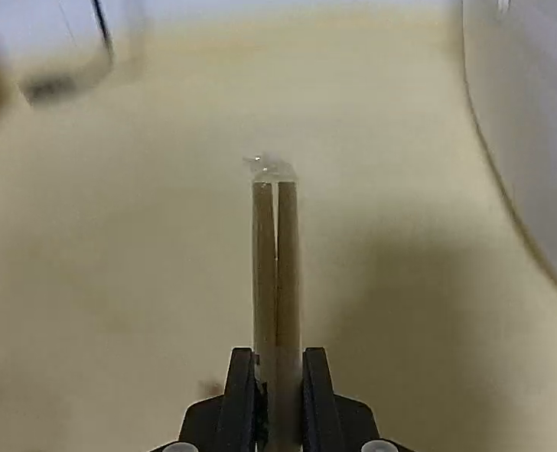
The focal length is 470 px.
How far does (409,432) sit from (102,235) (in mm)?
248

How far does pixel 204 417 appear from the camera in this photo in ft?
0.300

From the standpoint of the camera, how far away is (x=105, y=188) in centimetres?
36.5

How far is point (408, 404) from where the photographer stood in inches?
8.79

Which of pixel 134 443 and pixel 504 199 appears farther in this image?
pixel 504 199

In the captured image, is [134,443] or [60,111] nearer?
[134,443]

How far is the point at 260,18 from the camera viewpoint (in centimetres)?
43.2

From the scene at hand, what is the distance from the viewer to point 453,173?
12.63 inches

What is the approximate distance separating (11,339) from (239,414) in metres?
0.268

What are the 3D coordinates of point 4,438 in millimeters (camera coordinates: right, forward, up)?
(-171, 236, -131)

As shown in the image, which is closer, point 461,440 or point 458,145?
point 461,440

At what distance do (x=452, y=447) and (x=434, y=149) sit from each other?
8.52 inches

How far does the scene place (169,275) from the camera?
11.76 inches

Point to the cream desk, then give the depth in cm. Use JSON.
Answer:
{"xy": [125, 258], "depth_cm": 31.4}

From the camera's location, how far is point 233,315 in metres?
0.274

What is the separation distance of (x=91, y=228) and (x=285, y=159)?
6.16 inches

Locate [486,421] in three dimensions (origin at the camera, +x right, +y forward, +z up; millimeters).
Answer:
(107, 210, -99)

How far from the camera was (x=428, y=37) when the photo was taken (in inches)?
16.73
